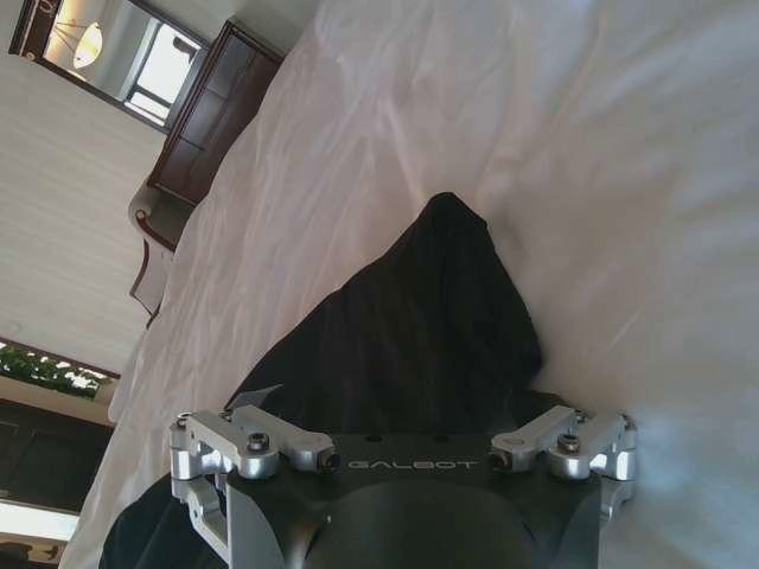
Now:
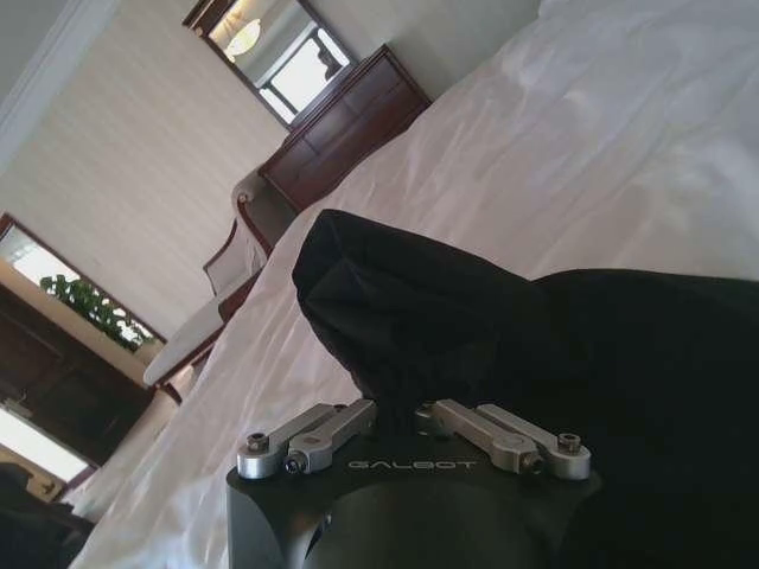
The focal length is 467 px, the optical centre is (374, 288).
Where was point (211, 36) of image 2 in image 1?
[47, 56]
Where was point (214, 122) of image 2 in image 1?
[85, 147]
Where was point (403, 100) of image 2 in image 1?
[265, 71]
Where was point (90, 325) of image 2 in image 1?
[37, 387]
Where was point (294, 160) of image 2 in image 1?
[180, 161]
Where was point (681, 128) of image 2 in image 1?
[382, 84]
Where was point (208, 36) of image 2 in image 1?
[42, 58]
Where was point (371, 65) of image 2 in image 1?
[222, 46]
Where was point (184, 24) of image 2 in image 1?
[11, 53]
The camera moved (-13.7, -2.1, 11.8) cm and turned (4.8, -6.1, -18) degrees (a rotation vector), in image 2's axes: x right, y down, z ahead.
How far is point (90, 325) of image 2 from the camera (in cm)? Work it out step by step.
Same point in image 1: (37, 387)
Lens distortion: small
With the camera's turn undone = (37, 387) rotated by (-4.8, 6.1, 18) degrees = (85, 323)
Disparity in x = 85 - 90 = -5 px, too small to triangulate
Depth by eye ≈ 470.4 cm
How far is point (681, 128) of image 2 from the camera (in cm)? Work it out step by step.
Same point in image 1: (382, 84)
Lens distortion: small
With the camera's turn undone = (382, 84) rotated by (-4.8, 6.1, 18) degrees = (486, 146)
Disparity in x = 486 - 681 = -195 px
Pixels from centre = 486 - 374 = 112 px
Depth = (focal length · move right - pixels from centre · move ahead) / disparity = (467 · (-13.7) - 112 · 11.8) / (-195) = (-6397.9 - 1321.6) / (-195) = -7719.5 / (-195) = 39.6 cm
